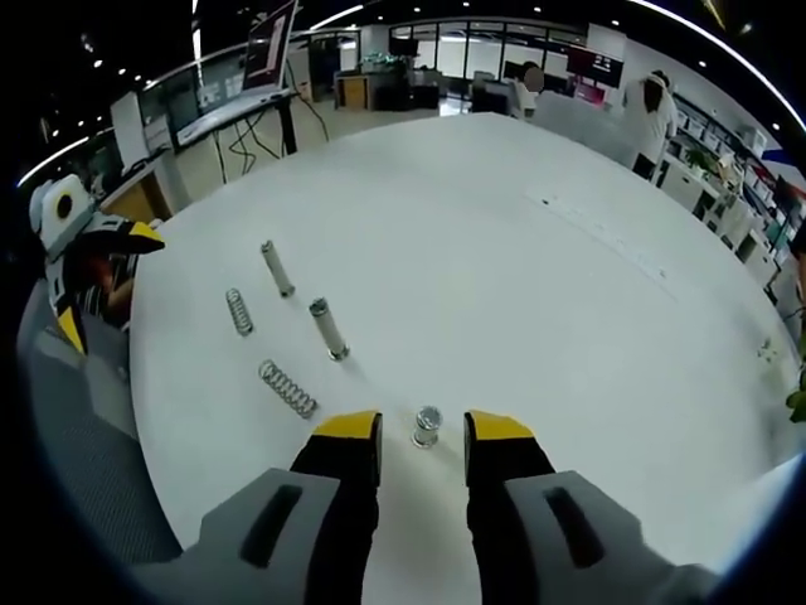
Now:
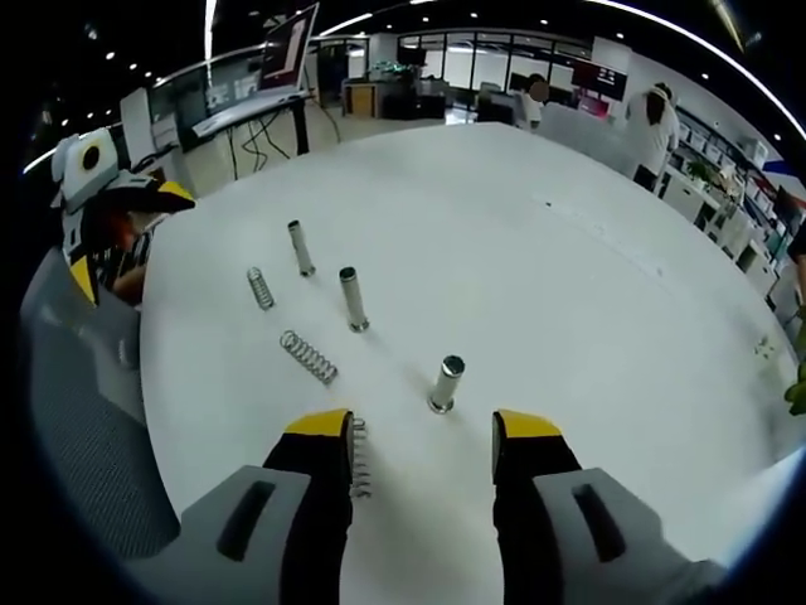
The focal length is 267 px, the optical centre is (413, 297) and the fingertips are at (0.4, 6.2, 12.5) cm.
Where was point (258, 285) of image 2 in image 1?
[237, 308]
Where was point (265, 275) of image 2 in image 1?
[244, 296]
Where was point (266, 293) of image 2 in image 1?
[245, 316]
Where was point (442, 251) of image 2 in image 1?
[430, 262]
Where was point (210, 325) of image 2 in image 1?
[193, 351]
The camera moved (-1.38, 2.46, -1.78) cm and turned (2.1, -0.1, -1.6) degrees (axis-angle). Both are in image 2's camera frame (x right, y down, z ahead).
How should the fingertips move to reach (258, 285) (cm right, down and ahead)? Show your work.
Match in image 1: (237, 308)
Lens distortion: too large to triangulate
Depth ≈ 22.7 cm
Right of the camera ≈ -14.9 cm
Down from the camera ≈ -1.2 cm
From the fingertips = (right, down, depth) - fingertips = (-14.9, -1.2, 22.7) - (0.4, 6.2, 12.5) = (-15.3, -7.4, 10.2) cm
If I closed now, would that point be between the fingertips? no
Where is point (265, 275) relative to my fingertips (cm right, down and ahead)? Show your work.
Match in image 1: (244, 296)
Lens distortion: noticeable, but triangulation still works here
Corrected for the turn = (244, 296) rotated by (-2.1, 0.1, 1.6) degrees = (245, 301)
Disparity in y = 301 - 275 = 26 px
Pixels from centre = 301 - 297 = 4 px
Depth = (focal length * move down - pixels from centre * move ahead) / disparity = (267 * 2.46 - 4 * (-1.78)) / 26 = (656.82 - (-7.12)) / 26 = 663.94 / 26 = 25.5 cm
Right of the camera ≈ -15.9 cm
Down from the camera ≈ -2.4 cm
From the fingertips = (right, down, depth) - fingertips = (-15.9, -2.4, 25.5) - (0.4, 6.2, 12.5) = (-16.3, -8.6, 13.0) cm
If I closed now, would that point be between the fingertips? no
